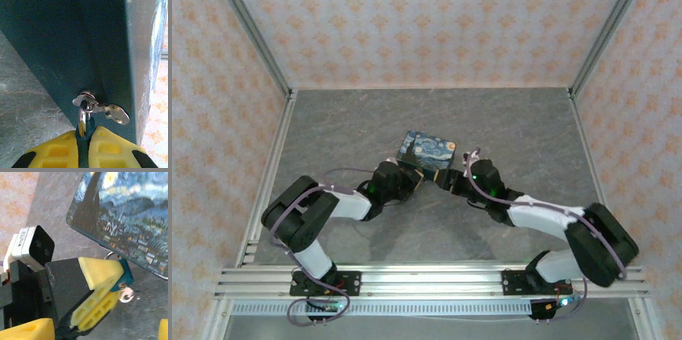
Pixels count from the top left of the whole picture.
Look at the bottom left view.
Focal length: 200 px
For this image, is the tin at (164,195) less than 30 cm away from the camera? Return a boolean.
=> true
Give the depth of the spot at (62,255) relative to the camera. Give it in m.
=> Depth: 0.391 m.
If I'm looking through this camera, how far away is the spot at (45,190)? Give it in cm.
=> The camera is 57.2 cm from the spot at (45,190).
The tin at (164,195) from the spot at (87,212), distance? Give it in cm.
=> 9.3 cm or so.
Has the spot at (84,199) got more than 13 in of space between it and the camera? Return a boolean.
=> false
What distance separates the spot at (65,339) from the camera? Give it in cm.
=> The camera is 18.9 cm from the spot at (65,339).
